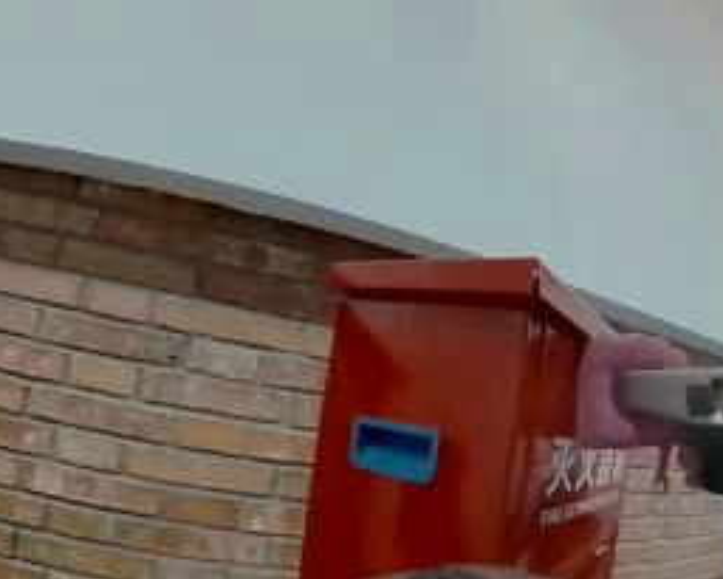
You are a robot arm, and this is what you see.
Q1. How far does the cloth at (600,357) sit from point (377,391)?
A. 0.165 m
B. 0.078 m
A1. A.

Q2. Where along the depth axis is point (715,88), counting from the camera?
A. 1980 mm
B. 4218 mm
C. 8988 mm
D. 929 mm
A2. D.

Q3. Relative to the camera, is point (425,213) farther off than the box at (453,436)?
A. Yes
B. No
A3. A.

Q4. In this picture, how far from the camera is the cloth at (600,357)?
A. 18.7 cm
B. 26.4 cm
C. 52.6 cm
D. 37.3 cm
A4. B.

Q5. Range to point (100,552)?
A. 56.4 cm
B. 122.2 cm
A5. A.

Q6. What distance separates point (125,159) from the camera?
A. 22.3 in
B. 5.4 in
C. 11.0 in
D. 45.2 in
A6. A.

